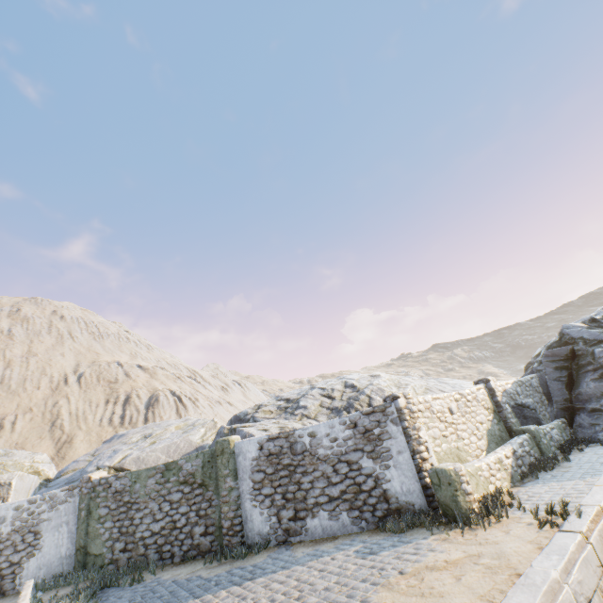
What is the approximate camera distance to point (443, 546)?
6145 mm

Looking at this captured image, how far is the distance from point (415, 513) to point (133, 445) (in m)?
13.7

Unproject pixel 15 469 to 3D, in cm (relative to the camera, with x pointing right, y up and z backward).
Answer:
(-1608, -946, -1695)

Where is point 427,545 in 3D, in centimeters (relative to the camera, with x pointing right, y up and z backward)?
(266, -516, -637)

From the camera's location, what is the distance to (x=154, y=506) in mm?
10492

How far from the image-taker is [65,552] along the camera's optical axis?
1105 cm

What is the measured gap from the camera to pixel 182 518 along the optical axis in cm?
1003

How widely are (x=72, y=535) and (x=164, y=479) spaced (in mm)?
4443

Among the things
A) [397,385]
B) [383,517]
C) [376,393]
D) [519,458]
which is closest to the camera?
[383,517]

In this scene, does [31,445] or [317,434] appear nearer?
[317,434]

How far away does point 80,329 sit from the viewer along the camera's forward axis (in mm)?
66562

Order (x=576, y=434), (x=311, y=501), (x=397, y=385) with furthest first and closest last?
(x=397, y=385) → (x=576, y=434) → (x=311, y=501)

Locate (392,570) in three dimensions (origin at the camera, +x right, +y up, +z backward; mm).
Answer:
(1719, -5085, -5699)

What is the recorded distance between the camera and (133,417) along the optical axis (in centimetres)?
3853

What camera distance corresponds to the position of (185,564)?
9172mm

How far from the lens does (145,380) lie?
50.4 metres

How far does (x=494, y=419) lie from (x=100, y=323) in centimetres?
8554

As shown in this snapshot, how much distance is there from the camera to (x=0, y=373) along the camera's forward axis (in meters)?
43.0

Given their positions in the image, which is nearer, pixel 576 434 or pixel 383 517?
pixel 383 517

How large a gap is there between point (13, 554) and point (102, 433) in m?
27.9

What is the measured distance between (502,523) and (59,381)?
56607mm

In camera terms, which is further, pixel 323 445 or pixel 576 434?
pixel 576 434

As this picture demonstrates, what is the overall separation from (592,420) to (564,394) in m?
1.55
